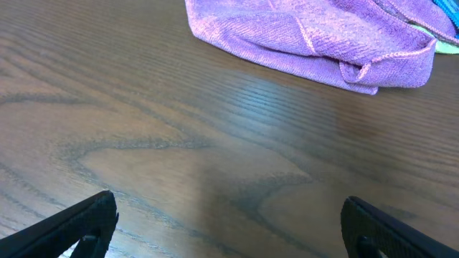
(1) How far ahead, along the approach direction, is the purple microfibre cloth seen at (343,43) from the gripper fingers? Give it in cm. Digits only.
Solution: 13.1
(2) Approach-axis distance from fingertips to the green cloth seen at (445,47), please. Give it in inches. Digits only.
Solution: 7.1
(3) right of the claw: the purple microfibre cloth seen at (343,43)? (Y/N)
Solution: Y
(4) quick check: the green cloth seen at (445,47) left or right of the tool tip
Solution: right
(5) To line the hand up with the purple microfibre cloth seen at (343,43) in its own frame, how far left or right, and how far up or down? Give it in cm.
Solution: 9.4 right, 5.5 up
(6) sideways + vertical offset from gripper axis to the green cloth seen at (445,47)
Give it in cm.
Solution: 22.3 right, 4.8 up
